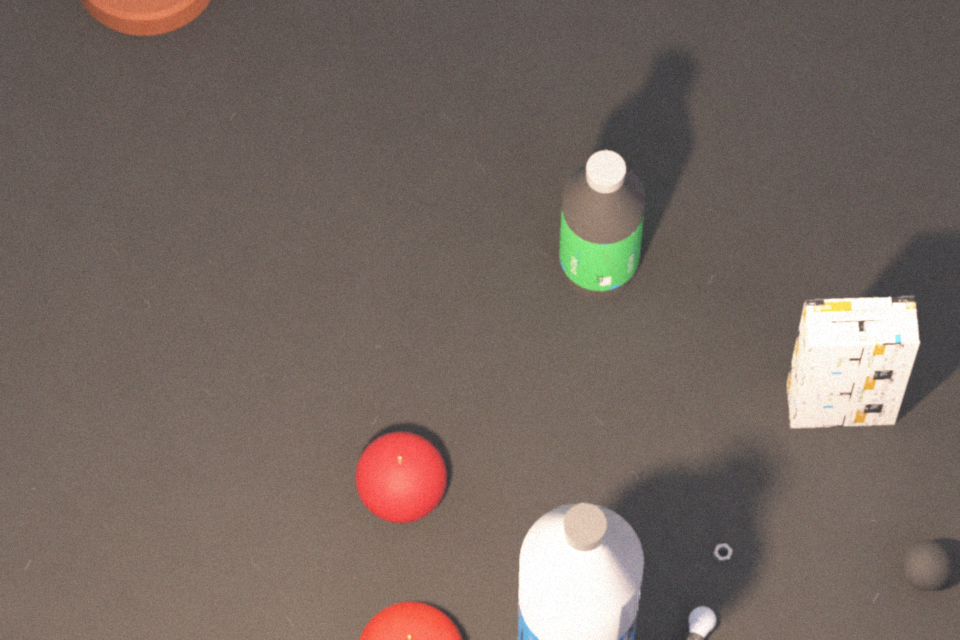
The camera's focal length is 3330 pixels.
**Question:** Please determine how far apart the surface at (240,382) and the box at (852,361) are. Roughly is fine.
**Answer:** Approx. 0.5 m.

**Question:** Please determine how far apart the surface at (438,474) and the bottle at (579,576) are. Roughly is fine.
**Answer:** Approx. 0.3 m.

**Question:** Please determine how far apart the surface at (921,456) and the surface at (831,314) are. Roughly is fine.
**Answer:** Approx. 0.2 m.

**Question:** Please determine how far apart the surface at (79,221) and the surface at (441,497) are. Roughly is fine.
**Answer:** Approx. 0.4 m.

